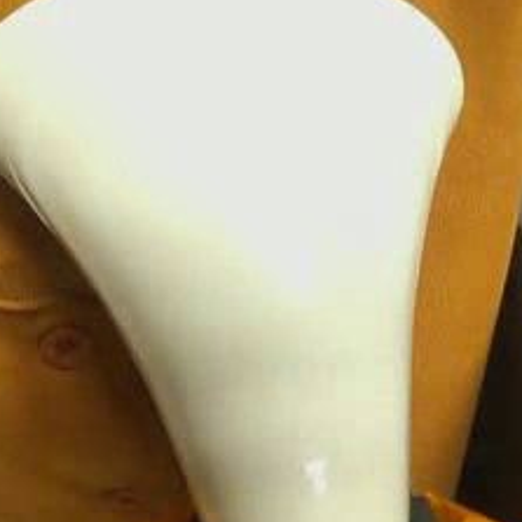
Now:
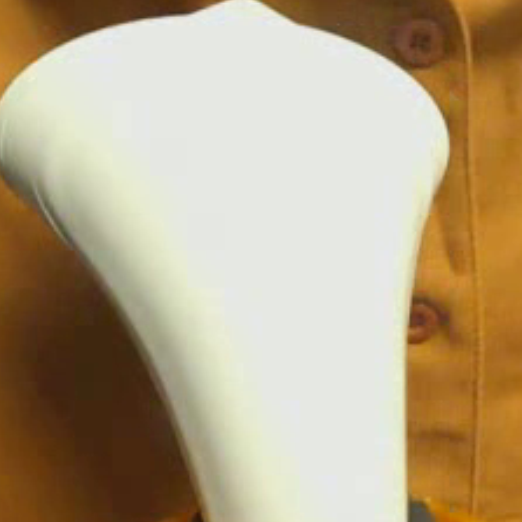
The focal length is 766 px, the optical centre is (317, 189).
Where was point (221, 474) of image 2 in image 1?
moved
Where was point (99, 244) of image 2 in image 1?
moved
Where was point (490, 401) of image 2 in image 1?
out of view
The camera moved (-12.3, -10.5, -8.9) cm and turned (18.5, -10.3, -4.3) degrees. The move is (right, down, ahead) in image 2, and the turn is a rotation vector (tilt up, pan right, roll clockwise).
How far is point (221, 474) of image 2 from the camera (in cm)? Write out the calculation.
In image 1: it moved, so can't triangulate
Estimated depth ≈ 11.8 cm
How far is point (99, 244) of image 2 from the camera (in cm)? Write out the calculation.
In image 1: it moved, so can't triangulate
Estimated depth ≈ 12.9 cm
